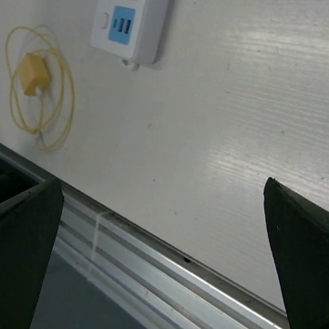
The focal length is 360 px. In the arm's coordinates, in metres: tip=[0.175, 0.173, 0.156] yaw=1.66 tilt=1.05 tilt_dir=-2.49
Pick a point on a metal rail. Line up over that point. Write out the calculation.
Metal rail: at (176, 264)
Where the gripper would land: (312, 159)
Gap right in the picture: about -0.132 m
Gap up in the picture: about -0.113 m
Picture right, in the arm's axes = (cos(yaw), sin(yaw)) = (cos(1.66), sin(1.66)) = (-0.089, 0.996)
Picture up, in the arm's axes = (-sin(yaw), cos(yaw)) = (-0.996, -0.089)
Move = gap right * picture right + gap up * picture up = -0.132 * (-0.089, 0.996) + (-0.113) * (-0.996, -0.089) = (0.124, -0.121) m
Target = tip + move = (0.175, 0.173) + (0.124, -0.121) = (0.299, 0.052) m
Length of the move = sqrt(0.124^2 + (-0.121)^2) = 0.173 m
Lined up before the move (within 0.02 m)? 0.173 >= 0.02, so no
